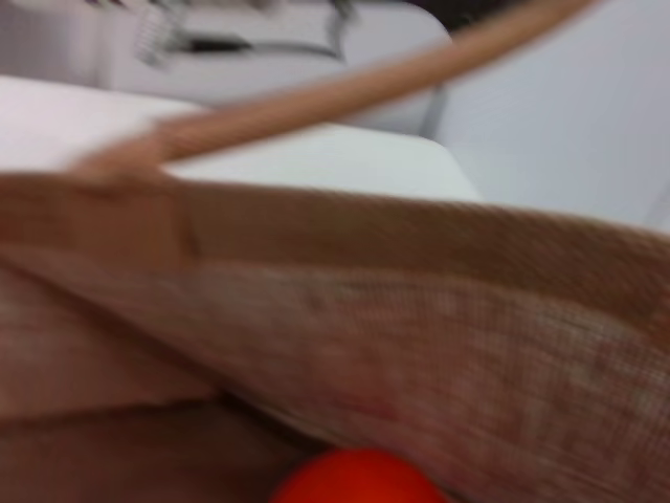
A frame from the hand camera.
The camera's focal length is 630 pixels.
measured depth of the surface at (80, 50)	0.653 m
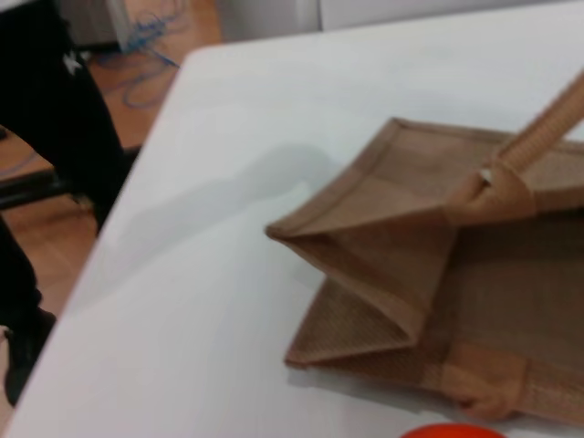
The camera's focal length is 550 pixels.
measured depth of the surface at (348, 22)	0.729 m
